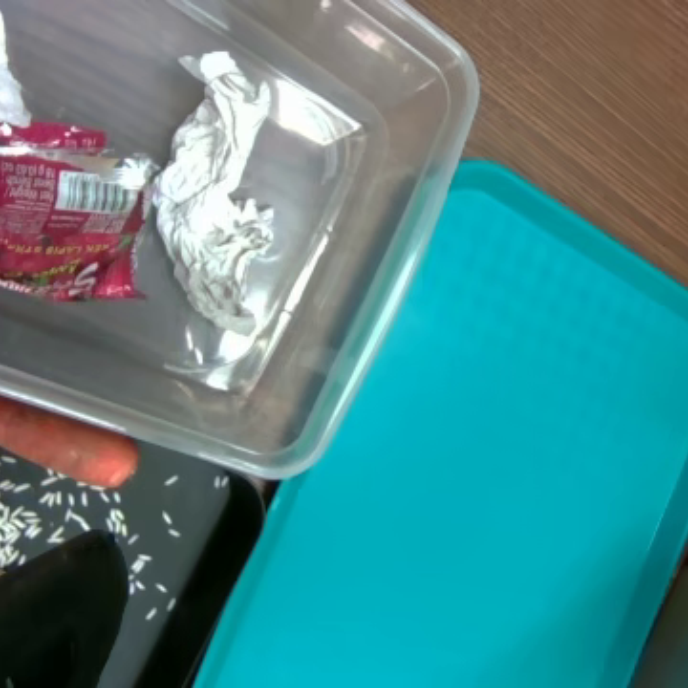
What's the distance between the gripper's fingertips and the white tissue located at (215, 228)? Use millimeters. approximately 228 millimeters
